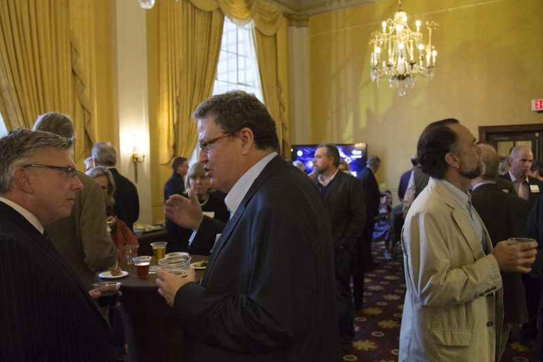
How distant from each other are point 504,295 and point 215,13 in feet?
24.2

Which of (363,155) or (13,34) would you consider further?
(363,155)

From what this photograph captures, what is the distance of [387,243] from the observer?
7.12 meters

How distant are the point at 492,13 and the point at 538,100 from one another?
6.18ft

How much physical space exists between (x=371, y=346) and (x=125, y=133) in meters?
4.61

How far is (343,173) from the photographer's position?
408 cm

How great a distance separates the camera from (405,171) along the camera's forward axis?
9.40 meters

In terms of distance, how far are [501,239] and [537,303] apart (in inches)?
42.5

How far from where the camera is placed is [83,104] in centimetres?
588

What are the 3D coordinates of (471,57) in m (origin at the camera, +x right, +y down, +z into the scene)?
(3.92, -2.41, 8.55)

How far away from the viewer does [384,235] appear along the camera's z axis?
327 inches

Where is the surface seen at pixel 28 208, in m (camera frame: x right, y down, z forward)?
(-0.80, 0.09, 1.39)

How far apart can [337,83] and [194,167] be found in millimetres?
7176

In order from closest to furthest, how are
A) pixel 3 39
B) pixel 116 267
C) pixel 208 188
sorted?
pixel 116 267 < pixel 208 188 < pixel 3 39

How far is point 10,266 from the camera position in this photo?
1156mm

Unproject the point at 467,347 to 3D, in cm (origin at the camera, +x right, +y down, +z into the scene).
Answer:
(79, 67, 173)

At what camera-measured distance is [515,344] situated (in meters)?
3.74

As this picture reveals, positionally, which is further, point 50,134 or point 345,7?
point 345,7

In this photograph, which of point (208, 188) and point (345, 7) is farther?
point (345, 7)

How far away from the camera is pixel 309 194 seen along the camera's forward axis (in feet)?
4.17

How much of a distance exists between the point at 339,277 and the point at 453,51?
6.78m

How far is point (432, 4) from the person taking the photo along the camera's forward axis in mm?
8816

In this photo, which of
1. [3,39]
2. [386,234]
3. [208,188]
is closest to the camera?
[208,188]
